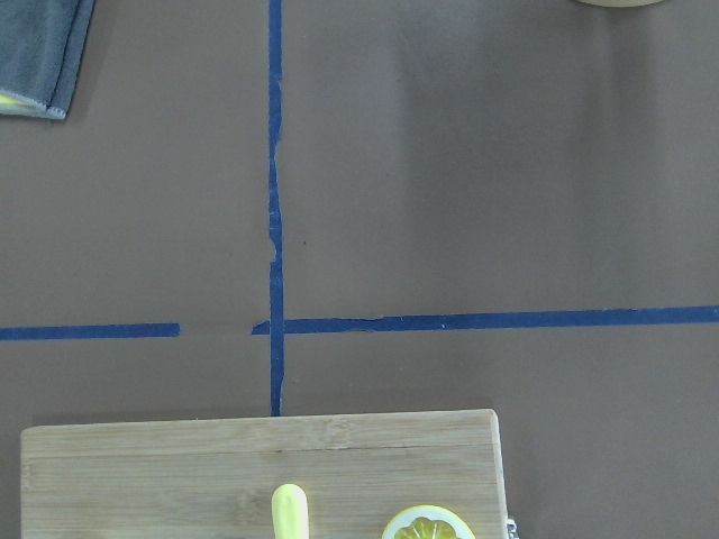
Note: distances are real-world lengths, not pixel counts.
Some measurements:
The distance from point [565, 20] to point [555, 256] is 0.16 m.
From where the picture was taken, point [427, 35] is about 0.36 m away.
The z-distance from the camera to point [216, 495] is 0.34 m.
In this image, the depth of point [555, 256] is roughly 0.33 m.
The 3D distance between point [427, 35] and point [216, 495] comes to 0.34 m.
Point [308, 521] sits 0.33 m from the camera.
